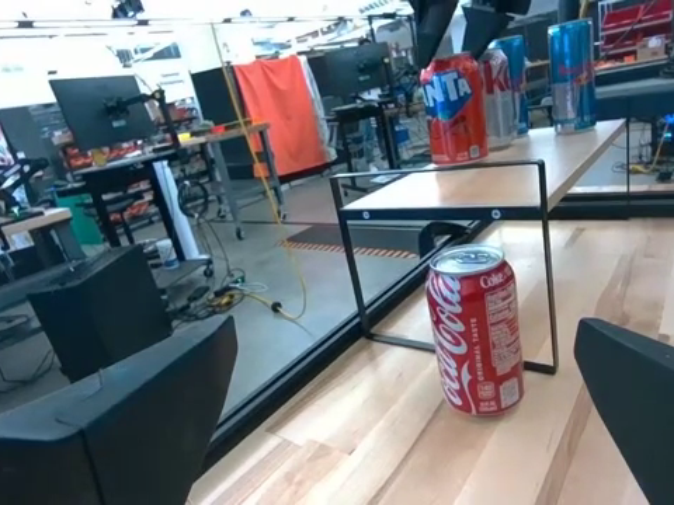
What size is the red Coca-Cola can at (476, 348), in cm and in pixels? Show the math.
Physical span: about 12.6 cm
Edges: (467, 246), (483, 414)
Apparent span = sqrt((483 - 467)^2 + (414 - 246)^2) = 169 px
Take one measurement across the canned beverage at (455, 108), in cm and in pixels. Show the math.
Physical span: about 6.4 cm
Edges: (427, 112), (484, 105)
Apparent span = sqrt((484 - 427)^2 + (112 - 105)^2) = 57 px
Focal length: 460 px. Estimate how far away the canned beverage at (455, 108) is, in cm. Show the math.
Depth = focal length * physical span / apparent span = 460 * 6.4 / 57 = 51.6 cm
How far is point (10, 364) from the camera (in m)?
2.71
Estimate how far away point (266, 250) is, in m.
3.93
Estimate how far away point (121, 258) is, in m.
2.35
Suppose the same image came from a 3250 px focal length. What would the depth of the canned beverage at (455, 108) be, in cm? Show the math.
Depth = focal length * physical span / apparent span = 3250 * 6.4 / 57 = 364.9 cm
